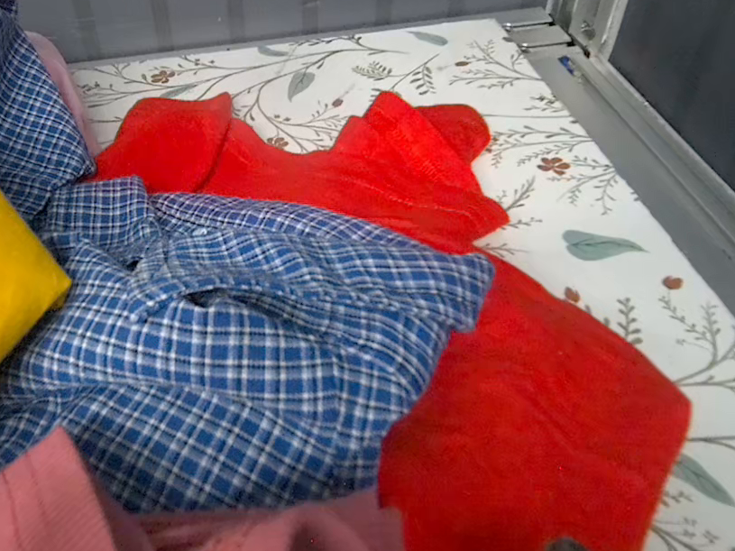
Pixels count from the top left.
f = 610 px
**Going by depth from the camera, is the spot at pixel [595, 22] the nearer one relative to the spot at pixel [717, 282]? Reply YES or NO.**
NO

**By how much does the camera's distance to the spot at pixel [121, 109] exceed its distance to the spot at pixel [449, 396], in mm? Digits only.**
178

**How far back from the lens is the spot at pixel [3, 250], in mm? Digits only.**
152

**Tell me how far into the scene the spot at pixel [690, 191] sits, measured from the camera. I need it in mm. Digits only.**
364

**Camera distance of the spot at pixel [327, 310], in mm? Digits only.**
160

